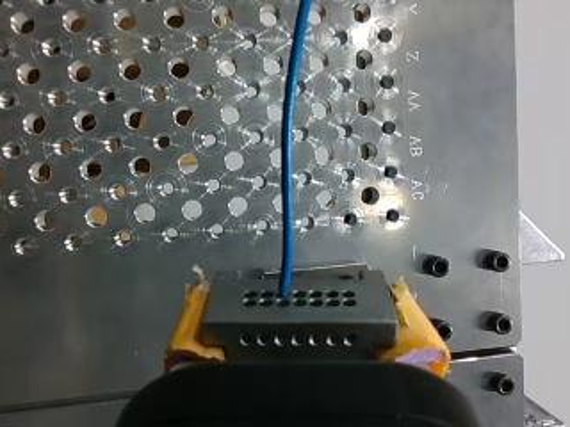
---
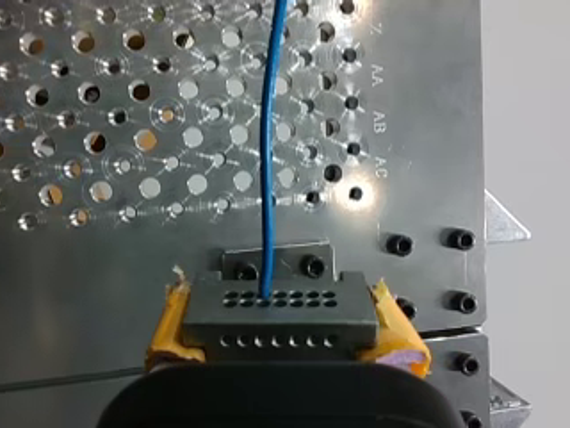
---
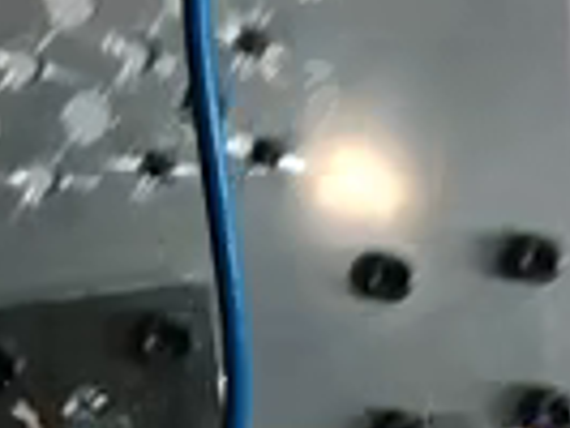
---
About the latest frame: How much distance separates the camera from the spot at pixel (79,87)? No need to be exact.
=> Approx. 0.22 m.
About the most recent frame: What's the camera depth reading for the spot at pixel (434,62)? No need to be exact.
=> Approx. 0.24 m.
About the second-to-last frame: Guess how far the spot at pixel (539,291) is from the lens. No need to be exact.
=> Approx. 0.30 m.
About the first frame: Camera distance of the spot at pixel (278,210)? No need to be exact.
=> Approx. 0.24 m.
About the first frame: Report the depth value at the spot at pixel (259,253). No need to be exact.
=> Approx. 0.24 m.
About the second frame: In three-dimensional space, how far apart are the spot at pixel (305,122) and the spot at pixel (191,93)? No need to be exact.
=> Approx. 0.05 m.
